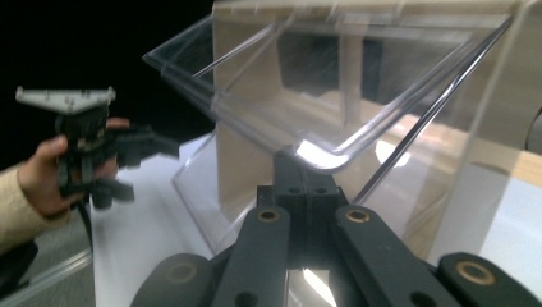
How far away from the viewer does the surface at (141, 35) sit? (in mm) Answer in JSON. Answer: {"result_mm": 962}
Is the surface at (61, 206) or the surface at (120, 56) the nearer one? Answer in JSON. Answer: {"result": "surface at (61, 206)"}
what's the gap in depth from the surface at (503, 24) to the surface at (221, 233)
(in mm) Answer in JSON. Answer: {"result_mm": 259}
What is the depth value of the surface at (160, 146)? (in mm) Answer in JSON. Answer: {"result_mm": 369}
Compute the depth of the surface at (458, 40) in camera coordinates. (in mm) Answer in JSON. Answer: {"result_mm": 121}
